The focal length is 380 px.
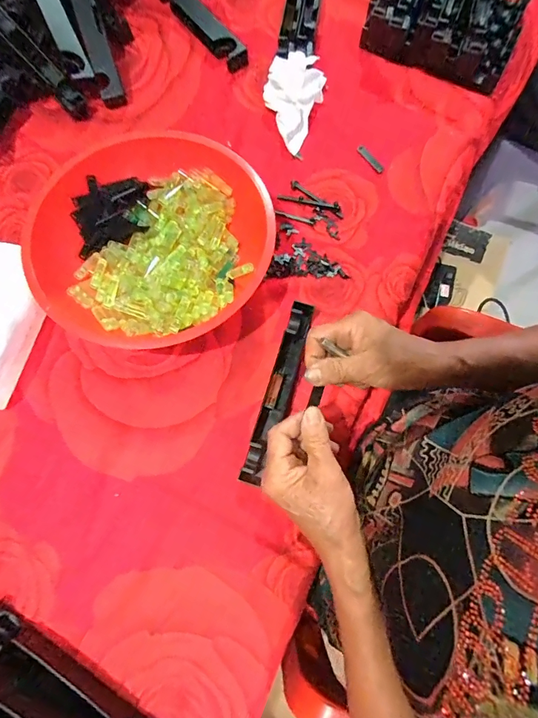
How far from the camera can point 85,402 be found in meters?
0.41

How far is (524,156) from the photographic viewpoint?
74.7 centimetres

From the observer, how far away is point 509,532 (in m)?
0.21

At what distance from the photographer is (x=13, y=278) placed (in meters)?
0.40

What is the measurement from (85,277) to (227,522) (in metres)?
0.30

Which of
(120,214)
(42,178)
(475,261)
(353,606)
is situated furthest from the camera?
(475,261)

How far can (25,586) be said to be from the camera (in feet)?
1.17

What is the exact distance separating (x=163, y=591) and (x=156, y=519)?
2.48 inches

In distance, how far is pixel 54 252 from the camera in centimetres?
40.5

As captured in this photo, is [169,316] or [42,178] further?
[42,178]

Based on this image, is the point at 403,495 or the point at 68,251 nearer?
the point at 403,495

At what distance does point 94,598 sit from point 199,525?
111 mm

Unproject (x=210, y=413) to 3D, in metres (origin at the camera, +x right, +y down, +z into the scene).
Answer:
(-0.061, 0.057, 0.399)

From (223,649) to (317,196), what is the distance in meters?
0.50

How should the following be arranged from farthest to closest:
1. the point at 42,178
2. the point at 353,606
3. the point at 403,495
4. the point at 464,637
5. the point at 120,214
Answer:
the point at 42,178 → the point at 120,214 → the point at 403,495 → the point at 353,606 → the point at 464,637

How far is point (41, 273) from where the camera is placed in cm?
38.0

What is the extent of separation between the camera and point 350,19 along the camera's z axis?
572 millimetres

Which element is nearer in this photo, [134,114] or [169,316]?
[169,316]

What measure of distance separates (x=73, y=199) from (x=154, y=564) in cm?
39.1

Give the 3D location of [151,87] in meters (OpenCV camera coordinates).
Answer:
(-0.167, -0.387, 0.547)

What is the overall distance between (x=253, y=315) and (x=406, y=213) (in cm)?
23.2

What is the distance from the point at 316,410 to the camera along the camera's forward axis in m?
0.31

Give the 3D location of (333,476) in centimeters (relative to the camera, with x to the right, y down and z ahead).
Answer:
(4.8, 8.8, 28.9)
